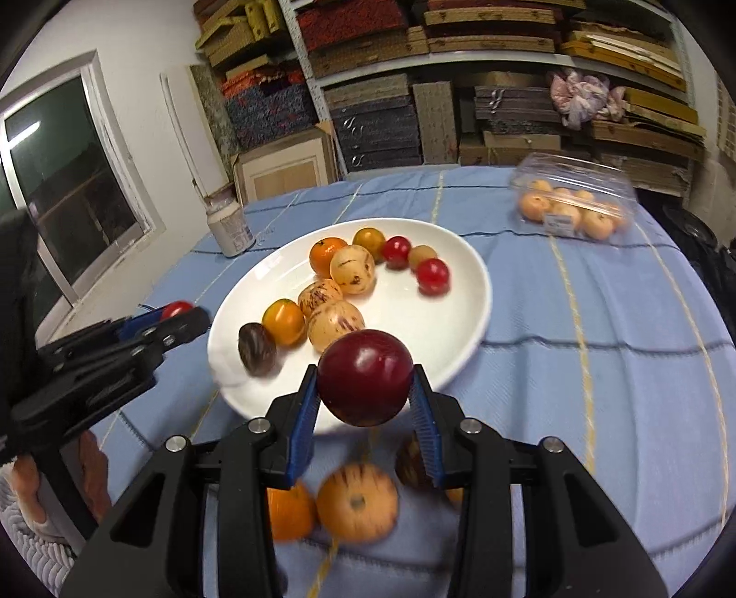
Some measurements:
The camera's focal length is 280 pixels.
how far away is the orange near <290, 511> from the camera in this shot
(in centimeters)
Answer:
11.7
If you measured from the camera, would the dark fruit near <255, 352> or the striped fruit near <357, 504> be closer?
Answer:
striped fruit
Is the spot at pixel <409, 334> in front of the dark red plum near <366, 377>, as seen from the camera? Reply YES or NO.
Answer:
NO.
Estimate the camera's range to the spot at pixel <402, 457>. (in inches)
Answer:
5.5
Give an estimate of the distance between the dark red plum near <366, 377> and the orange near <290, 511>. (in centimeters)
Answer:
9.4
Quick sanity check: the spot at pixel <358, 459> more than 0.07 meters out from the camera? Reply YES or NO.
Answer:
YES.
